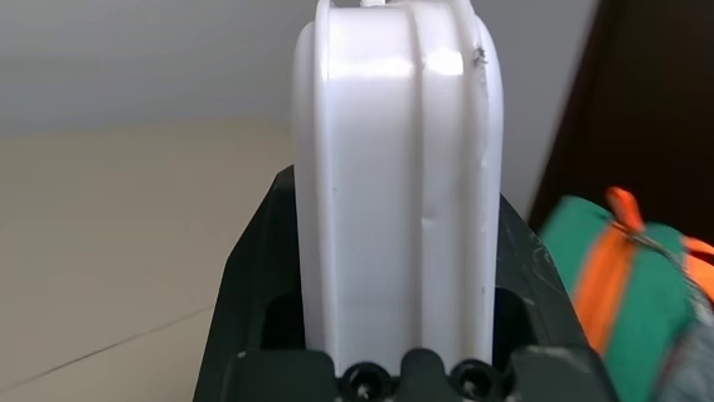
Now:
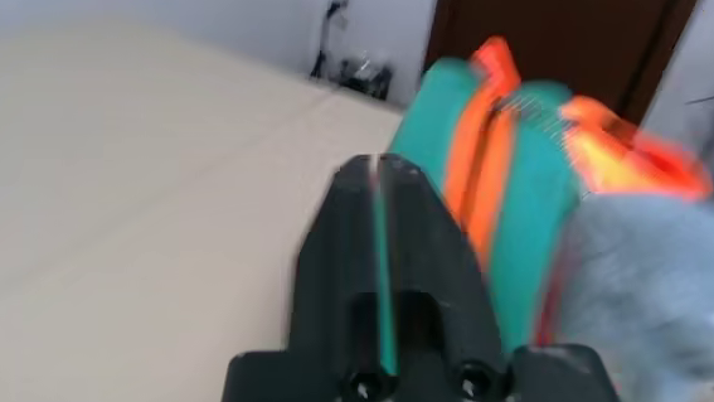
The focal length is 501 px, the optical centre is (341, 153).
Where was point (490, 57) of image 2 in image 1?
[615, 196]
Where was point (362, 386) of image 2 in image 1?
on the gripper
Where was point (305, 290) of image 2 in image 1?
on the gripper
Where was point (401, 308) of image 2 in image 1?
on the gripper
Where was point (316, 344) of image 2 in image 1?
on the gripper
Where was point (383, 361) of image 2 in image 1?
on the gripper
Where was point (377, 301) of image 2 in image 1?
on the gripper
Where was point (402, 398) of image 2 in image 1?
on the gripper
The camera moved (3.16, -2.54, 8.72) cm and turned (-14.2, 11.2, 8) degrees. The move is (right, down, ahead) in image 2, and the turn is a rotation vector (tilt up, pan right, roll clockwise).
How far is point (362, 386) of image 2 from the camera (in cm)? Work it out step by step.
In image 1: it moves with the camera, so can't triangulate
Depth by eye ≈ 6.6 cm
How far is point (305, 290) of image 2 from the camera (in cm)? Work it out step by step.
In image 1: it moves with the camera, so can't triangulate
Depth by eye ≈ 8.2 cm
